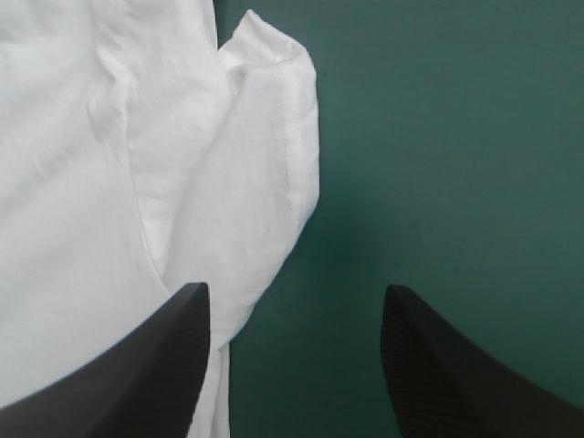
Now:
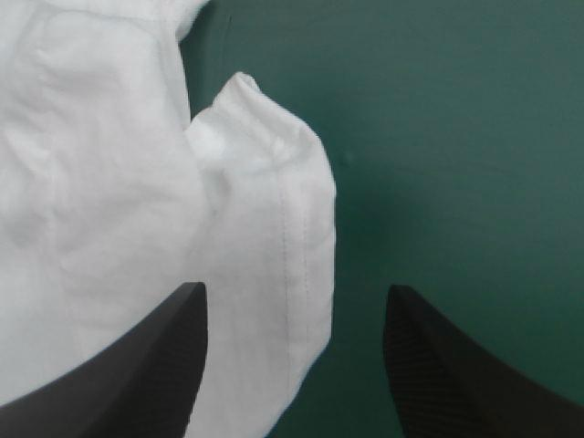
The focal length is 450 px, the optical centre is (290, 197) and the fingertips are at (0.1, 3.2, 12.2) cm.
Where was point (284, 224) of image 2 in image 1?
[282, 97]
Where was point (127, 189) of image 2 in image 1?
[178, 82]
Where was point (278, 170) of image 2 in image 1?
[277, 64]
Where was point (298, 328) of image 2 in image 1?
[295, 178]
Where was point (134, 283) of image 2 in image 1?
[180, 158]
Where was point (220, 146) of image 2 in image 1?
[237, 64]
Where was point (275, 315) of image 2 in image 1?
[278, 168]
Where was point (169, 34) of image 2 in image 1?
out of view
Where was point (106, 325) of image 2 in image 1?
[159, 195]
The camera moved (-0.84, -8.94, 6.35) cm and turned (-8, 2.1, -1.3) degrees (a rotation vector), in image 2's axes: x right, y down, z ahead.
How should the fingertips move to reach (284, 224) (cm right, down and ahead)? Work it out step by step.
Same point in image 1: (282, 97)
Lens distortion: small
With the camera's turn undone = (282, 97) rotated by (8, -2.1, 1.3) degrees = (268, 28)
Shift in y = 28 - 224 = -196 px
Pixels from centre = 28 - 197 = -169 px
Depth = (focal length · move down - pixels from centre · move ahead) / shift = (450 · (-8.94) - (-169) · 6.35) / (-196) = (-4023 - (-1073.15)) / (-196) = -2949.85 / (-196) = 15.1 cm
Right of the camera = (x - centre x) · depth / focal length = (284 - 290) · 15.1 / 450 = -0.2 cm
Down from the camera = (y - centre y) · depth / focal length = (224 - 197) · 15.1 / 450 = 0.9 cm
From the fingertips = (right, down, depth) - fingertips = (-0.2, 0.9, 15.1) - (0.1, 3.2, 12.2) = (-0.3, -2.3, 2.9) cm
Between the fingers? no
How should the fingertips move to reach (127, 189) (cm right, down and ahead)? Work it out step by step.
Same point in image 1: (178, 82)
Lens distortion: small
With the camera's turn undone = (178, 82) rotated by (8, -2.1, 1.3) degrees = (158, 8)
Shift in y = 8 - 189 = -181 px
Pixels from centre = 8 - 197 = -189 px
Depth = (focal length · move down - pixels from centre · move ahead) / shift = (450 · (-8.94) - (-189) · 6.35) / (-181) = (-4023 - (-1200.15)) / (-181) = -2822.85 / (-181) = 15.6 cm
Right of the camera = (x - centre x) · depth / focal length = (127 - 290) · 15.6 / 450 = -5.7 cm
Down from the camera = (y - centre y) · depth / focal length = (189 - 197) · 15.6 / 450 = -0.3 cm
From the fingertips = (right, down, depth) - fingertips = (-5.7, -0.3, 15.6) - (0.1, 3.2, 12.2) = (-5.8, -3.5, 3.4) cm
Between the fingers? no
